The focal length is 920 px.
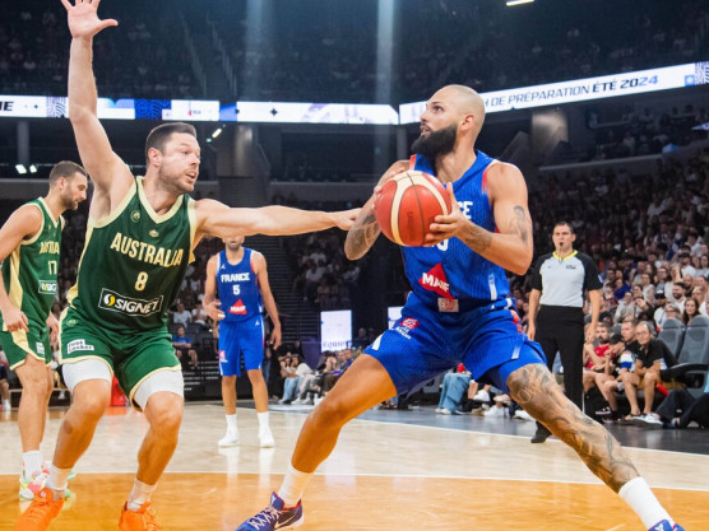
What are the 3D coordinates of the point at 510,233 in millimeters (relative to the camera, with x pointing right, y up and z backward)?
(665, 136, -3875)

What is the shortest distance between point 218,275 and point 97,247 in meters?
4.62

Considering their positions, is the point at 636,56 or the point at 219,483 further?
the point at 636,56

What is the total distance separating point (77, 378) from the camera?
14.6 feet

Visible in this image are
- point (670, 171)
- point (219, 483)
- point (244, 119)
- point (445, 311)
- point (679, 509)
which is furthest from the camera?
point (244, 119)

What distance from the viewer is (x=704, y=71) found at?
24424 mm

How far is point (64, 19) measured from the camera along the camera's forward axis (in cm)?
3205

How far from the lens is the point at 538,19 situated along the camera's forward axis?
105 feet

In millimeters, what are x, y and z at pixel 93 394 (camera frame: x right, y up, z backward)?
(-1231, -608, -4378)

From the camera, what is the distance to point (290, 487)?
4310mm

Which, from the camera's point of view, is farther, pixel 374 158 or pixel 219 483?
pixel 374 158

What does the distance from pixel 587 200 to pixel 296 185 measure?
10.6m

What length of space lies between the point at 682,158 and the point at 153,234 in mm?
23094

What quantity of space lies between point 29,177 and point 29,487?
84.4 ft

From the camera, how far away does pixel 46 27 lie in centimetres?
3138

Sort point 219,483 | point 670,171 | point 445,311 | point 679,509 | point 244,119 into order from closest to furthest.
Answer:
point 445,311, point 679,509, point 219,483, point 670,171, point 244,119

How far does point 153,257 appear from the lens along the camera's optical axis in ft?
14.8

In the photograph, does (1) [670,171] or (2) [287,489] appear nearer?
(2) [287,489]

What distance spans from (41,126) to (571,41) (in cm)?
1843

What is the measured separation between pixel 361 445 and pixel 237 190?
22.6 meters

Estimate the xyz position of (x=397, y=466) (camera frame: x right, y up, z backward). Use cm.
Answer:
(34, -161, -732)

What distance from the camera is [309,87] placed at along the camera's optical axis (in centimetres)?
3103

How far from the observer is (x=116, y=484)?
21.9 feet
